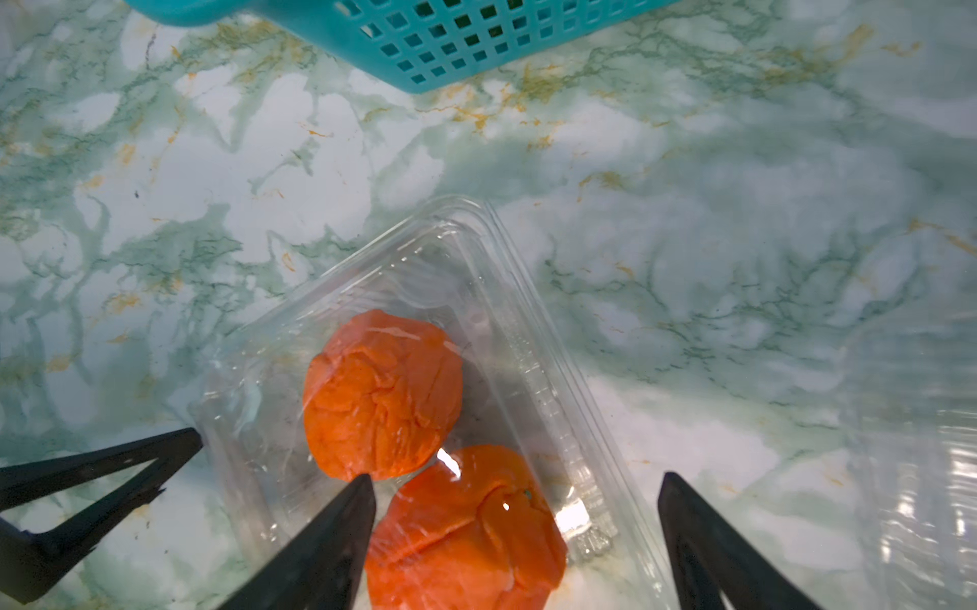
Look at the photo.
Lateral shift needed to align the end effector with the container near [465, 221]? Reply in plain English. About 2.3 centimetres to the left.
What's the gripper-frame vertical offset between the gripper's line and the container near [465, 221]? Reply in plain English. Move 4.0 centimetres up.
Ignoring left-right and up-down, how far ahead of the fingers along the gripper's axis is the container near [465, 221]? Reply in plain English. Around 11.9 centimetres to go.
